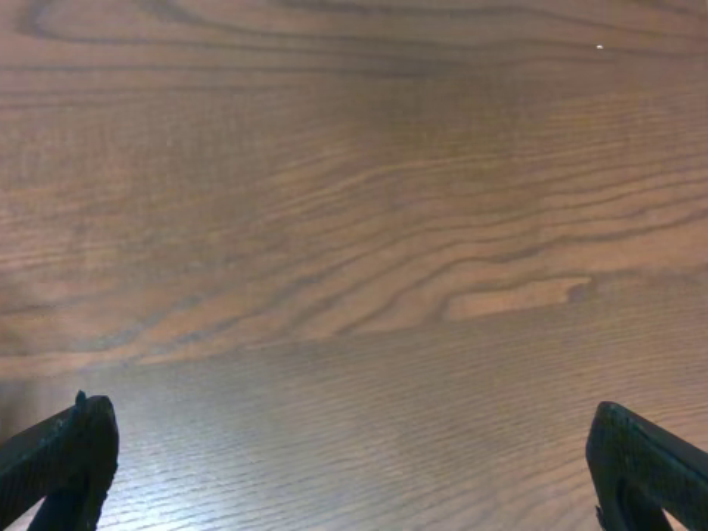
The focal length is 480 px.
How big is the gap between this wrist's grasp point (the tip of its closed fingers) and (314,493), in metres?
0.269

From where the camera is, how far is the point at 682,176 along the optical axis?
0.388 meters

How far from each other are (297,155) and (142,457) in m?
0.239

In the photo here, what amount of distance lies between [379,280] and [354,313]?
0.030 meters

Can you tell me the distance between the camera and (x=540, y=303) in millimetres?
364

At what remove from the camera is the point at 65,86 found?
0.344m

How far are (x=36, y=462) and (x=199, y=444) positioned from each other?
0.279 meters

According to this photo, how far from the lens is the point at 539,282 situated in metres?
0.366

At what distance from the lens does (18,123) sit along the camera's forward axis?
13.32 inches

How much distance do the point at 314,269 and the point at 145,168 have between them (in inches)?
5.62

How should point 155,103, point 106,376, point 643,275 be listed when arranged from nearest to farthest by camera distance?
point 106,376, point 155,103, point 643,275

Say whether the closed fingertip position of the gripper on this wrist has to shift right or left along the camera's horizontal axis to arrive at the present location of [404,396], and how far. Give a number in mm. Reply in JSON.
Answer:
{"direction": "right", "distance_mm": 37}

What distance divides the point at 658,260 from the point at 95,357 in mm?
428

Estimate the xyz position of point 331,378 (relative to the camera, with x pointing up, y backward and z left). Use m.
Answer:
(-0.081, -0.342, 0.016)

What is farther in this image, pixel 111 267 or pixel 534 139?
pixel 534 139

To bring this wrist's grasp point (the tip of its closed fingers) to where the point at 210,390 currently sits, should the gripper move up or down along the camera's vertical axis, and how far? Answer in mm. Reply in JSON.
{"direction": "down", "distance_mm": 52}

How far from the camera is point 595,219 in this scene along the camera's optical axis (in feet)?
1.235

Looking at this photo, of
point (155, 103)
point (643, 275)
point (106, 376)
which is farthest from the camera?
point (643, 275)

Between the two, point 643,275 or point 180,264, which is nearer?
point 180,264

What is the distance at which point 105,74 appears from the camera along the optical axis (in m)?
0.348

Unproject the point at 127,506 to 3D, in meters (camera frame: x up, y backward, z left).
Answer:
(-0.162, -0.319, 0.152)

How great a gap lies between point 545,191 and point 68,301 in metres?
0.361

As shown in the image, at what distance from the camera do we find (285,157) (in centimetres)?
35.6

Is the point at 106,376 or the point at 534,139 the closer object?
the point at 106,376

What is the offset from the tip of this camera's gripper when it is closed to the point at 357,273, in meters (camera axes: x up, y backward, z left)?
(0.028, -0.257, -0.003)

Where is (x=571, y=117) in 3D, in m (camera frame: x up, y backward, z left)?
(0.119, -0.384, -0.175)

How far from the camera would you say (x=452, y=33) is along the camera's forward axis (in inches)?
14.98
